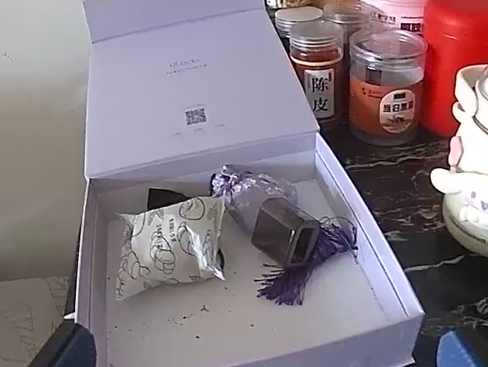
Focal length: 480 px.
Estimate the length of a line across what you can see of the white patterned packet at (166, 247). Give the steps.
Physical size ≈ 8.6 cm
Edges: (118, 258), (221, 236)
Apparent size = √((221 − 118)² + (258 − 236)²) = 105 px
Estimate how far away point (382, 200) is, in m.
0.46
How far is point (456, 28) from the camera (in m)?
0.45
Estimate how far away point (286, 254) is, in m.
0.37
